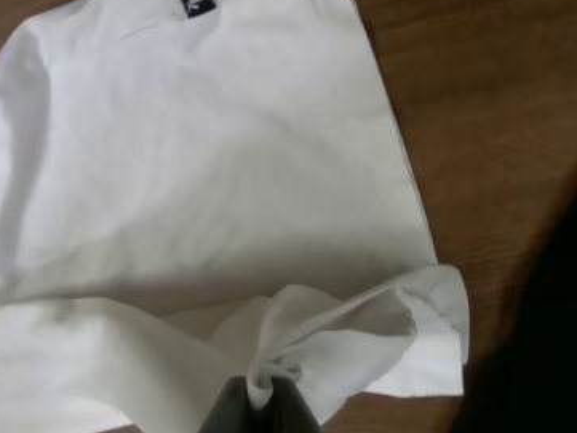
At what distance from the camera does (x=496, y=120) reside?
0.872 feet

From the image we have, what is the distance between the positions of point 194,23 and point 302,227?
132mm

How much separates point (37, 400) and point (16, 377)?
0.021 m

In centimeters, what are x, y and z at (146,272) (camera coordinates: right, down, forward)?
(-8.9, 3.5, 32.1)

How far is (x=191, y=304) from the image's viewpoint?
318mm

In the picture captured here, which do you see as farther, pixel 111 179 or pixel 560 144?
pixel 111 179

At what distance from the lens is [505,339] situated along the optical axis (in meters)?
0.280

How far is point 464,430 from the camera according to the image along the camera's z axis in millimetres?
289

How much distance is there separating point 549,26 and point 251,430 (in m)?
0.254

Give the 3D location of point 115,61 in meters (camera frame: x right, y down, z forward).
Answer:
(-0.104, -0.093, 0.306)

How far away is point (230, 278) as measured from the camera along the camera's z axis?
0.310 metres

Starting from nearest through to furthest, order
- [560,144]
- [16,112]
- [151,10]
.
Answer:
1. [560,144]
2. [151,10]
3. [16,112]

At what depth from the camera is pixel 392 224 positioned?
0.933ft

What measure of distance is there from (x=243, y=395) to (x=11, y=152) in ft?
1.023

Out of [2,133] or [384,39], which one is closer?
[384,39]

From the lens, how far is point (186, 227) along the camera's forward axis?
311 millimetres

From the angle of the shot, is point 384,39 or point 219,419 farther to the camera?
point 384,39

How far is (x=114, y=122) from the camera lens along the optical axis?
0.312 meters

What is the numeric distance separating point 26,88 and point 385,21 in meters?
0.225

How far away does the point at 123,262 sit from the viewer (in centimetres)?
32.4

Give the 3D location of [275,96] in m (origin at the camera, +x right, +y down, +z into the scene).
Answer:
(-0.007, -0.067, 0.288)

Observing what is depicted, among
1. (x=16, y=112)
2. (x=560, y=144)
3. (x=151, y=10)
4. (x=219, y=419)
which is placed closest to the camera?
(x=219, y=419)
